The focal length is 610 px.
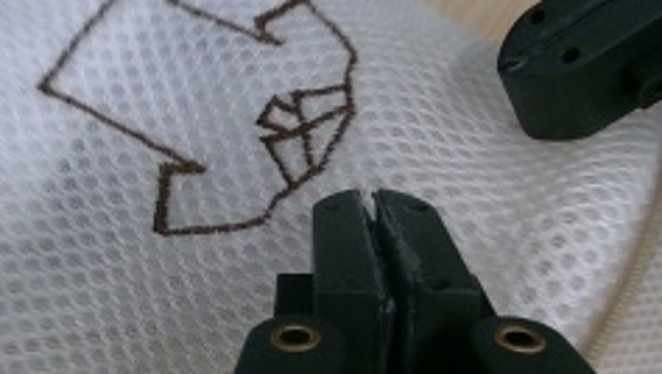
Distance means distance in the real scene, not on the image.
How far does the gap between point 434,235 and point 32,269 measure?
0.092m

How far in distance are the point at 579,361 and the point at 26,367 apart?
10.7cm

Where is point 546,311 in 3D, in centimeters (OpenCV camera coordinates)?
(4.0, 2.3, 11.2)

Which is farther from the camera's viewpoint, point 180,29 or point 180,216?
point 180,29

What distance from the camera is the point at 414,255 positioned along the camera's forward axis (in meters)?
0.086

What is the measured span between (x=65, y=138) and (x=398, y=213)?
0.313 feet

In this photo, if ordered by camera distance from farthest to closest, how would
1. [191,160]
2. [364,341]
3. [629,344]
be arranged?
1. [629,344]
2. [191,160]
3. [364,341]

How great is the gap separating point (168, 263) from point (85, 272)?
0.019 metres

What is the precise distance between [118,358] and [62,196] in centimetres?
4.3

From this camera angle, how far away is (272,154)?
0.147m

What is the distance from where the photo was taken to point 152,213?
0.139 metres

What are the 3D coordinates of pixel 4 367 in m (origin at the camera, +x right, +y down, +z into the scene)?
(-0.067, 0.037, 0.121)

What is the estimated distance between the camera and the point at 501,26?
28.6 cm

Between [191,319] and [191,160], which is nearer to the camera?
[191,319]

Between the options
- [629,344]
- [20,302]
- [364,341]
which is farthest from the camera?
[629,344]

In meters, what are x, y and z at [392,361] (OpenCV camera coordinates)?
(0.008, 0.024, 0.081)

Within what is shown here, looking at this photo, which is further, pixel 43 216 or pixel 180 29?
pixel 180 29

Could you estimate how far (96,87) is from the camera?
0.155 metres

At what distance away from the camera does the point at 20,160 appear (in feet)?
0.488

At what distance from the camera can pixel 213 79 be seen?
0.157 metres

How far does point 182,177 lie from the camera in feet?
0.486

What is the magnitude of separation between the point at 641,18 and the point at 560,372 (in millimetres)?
77

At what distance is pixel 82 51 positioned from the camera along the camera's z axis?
6.27 inches
